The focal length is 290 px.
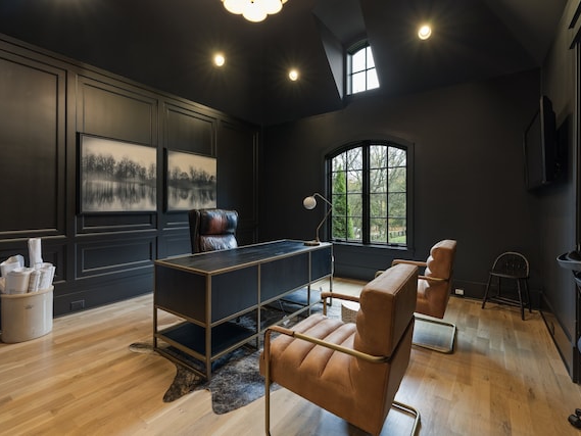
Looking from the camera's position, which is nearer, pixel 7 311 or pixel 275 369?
pixel 275 369

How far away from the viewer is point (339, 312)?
10.9 feet

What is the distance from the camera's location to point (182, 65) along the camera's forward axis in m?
4.12

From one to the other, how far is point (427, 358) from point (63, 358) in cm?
295

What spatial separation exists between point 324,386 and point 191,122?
4350mm

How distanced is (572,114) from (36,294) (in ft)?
15.5

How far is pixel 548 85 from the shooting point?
302cm

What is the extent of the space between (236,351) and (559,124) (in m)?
3.45

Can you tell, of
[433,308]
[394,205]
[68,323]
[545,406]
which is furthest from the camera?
[394,205]

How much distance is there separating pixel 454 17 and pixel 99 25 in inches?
162

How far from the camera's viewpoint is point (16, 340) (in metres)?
2.58

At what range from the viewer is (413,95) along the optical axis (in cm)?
423

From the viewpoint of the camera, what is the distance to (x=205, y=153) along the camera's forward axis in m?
4.81

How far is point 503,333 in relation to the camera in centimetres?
277

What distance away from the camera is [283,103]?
5381 mm

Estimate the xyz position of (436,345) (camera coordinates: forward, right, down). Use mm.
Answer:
(2552, 1310, 1146)

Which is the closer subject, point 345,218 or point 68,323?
point 68,323

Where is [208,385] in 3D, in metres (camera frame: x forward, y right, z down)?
(1.98, -0.56, 1.16)

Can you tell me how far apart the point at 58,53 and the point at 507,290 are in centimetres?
593

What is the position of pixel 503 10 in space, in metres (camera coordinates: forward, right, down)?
(3.00, 2.26, -2.19)

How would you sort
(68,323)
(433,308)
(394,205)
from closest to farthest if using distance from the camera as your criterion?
(433,308)
(68,323)
(394,205)

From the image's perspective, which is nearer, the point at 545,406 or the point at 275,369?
the point at 275,369

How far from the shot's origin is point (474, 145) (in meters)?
3.79
